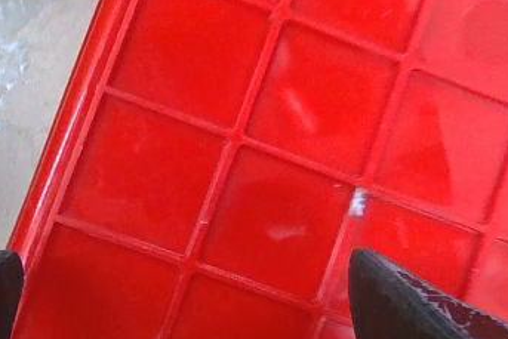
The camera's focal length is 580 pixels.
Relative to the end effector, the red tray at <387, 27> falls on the right.
